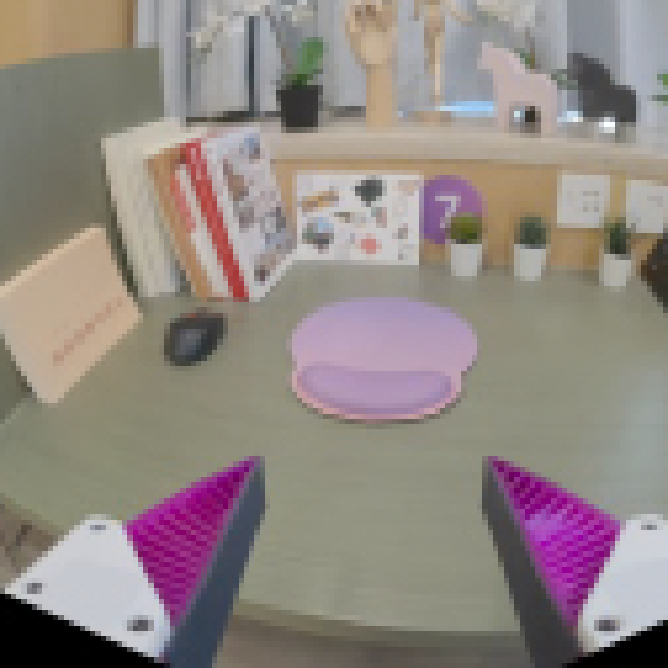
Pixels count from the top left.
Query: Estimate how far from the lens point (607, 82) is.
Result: I'd say 23.3 in.
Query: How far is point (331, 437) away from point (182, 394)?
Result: It comes to 7.3 in.
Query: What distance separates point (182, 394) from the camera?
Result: Estimated at 20.2 in.
